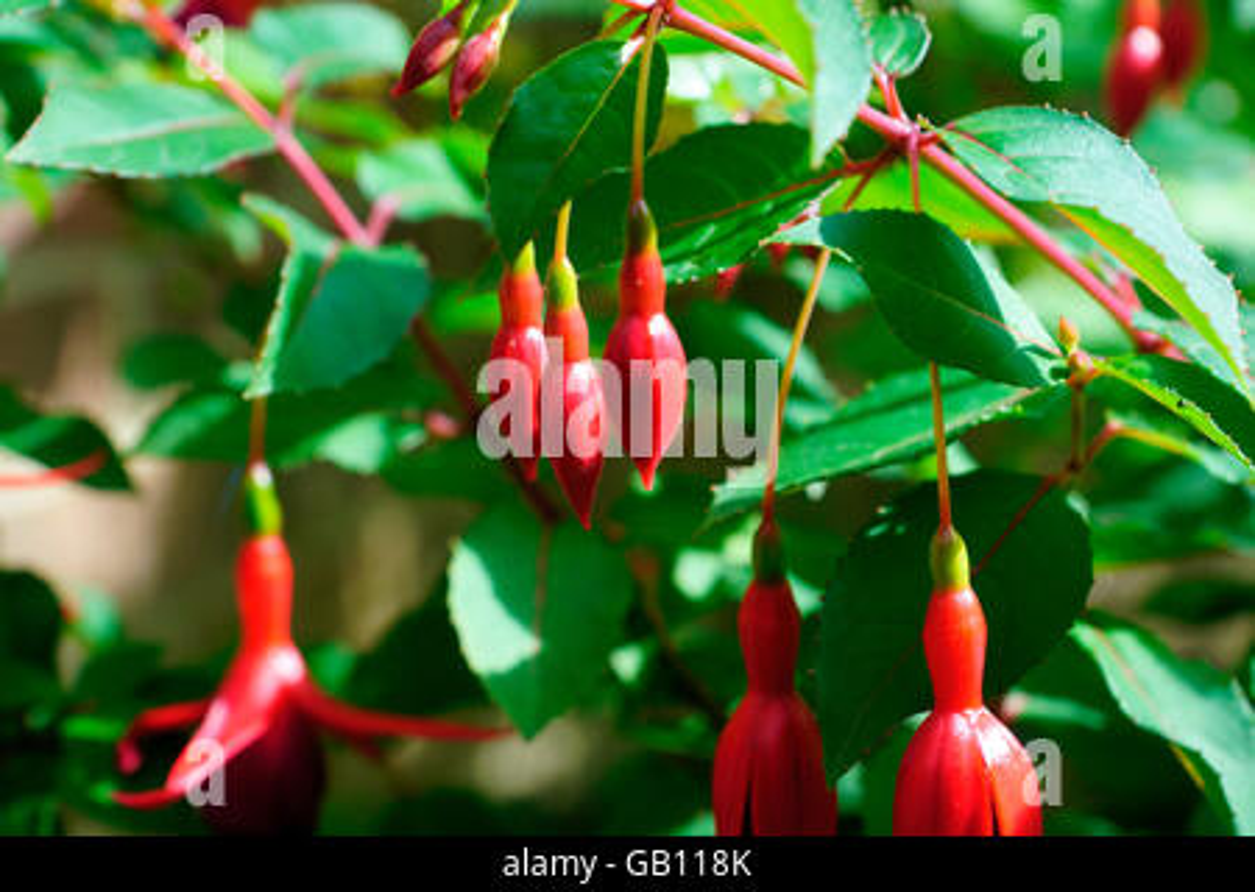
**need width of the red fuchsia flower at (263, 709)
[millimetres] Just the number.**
51

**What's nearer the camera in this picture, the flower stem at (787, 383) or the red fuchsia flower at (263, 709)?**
flower stem

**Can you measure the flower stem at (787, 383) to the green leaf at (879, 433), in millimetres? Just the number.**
21

